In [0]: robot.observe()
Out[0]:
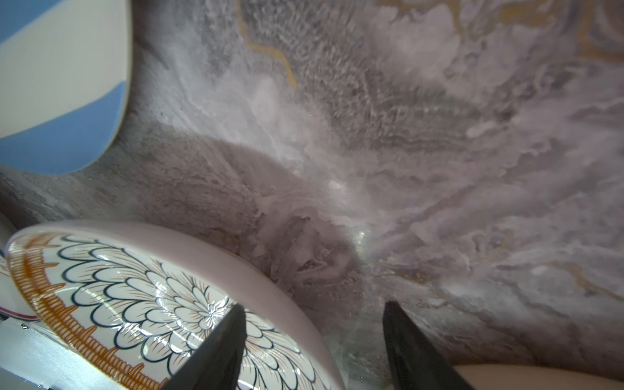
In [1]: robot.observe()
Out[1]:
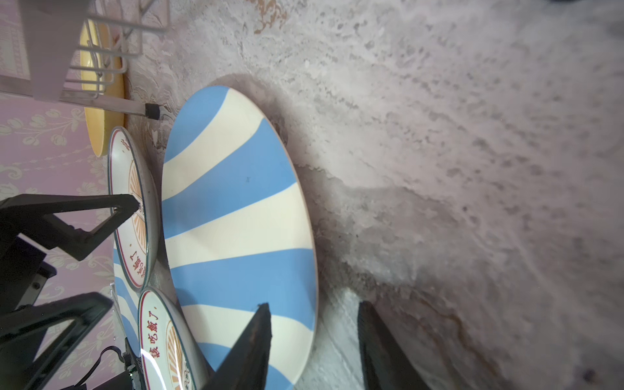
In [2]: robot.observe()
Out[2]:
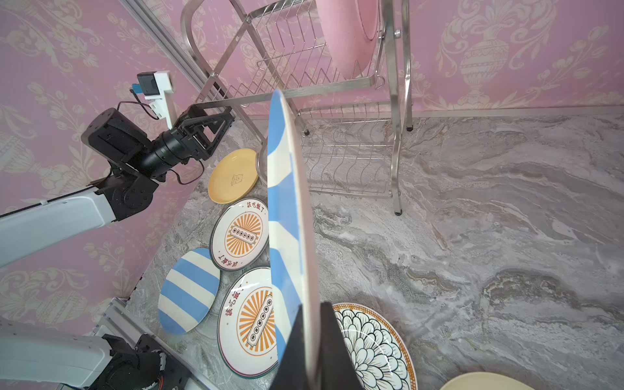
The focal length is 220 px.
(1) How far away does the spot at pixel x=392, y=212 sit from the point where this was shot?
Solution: 49.6 cm.
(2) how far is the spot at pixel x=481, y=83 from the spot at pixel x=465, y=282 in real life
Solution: 41.4 cm.
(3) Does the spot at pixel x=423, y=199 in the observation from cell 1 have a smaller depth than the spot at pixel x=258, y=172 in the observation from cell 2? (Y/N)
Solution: Y.
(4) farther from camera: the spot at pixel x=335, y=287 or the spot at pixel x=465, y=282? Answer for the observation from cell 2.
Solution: The spot at pixel x=335, y=287.
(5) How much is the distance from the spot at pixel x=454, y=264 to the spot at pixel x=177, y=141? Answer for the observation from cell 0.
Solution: 13.3 cm.
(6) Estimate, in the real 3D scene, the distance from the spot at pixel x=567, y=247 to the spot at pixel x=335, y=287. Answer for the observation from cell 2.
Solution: 40.3 cm.
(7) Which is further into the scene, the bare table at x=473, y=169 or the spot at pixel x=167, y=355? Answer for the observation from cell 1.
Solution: The spot at pixel x=167, y=355.
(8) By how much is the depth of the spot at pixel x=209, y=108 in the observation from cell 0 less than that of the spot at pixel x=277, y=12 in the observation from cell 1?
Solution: 2.8 cm.
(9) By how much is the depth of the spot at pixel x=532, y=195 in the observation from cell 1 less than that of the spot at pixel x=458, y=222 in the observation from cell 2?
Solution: 37.9 cm.
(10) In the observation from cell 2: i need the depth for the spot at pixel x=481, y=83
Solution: 50.2 cm.
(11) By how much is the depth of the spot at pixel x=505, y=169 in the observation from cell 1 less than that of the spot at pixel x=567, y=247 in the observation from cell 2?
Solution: 29.9 cm.
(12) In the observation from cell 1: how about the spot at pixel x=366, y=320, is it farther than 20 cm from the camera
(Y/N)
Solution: N.
